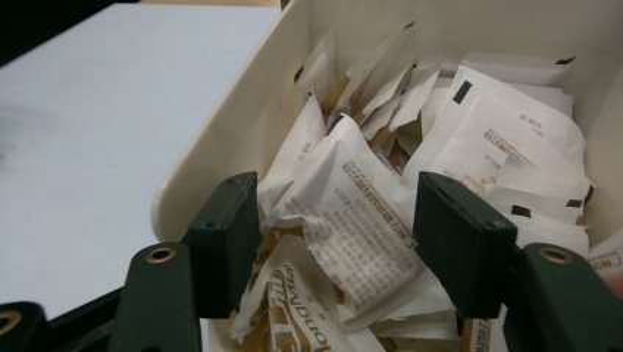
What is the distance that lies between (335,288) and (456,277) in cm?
4.7

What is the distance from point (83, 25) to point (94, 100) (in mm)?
238

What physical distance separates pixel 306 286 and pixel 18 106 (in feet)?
1.30

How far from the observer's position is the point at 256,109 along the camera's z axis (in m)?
0.11

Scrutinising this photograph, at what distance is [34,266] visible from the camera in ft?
0.65

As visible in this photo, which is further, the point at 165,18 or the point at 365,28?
the point at 165,18

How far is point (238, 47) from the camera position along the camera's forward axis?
36.6 centimetres

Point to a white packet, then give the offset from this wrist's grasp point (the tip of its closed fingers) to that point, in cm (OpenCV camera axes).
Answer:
(360, 226), offset (0.8, 1.0, -0.7)

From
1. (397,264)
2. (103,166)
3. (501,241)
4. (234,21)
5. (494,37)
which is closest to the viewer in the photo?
(501,241)

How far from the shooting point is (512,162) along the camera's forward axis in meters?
0.11

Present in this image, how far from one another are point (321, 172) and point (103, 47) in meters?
0.44

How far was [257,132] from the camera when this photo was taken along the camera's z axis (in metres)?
0.11

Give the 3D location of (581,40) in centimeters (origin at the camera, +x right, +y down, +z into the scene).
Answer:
(11.1, -5.6, 13.1)

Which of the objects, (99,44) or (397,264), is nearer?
(397,264)

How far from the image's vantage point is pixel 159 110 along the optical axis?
0.30 m

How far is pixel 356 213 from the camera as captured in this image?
0.345 ft

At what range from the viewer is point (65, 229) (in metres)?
0.21

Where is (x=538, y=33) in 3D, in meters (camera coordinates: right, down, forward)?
(0.095, -0.060, 0.132)
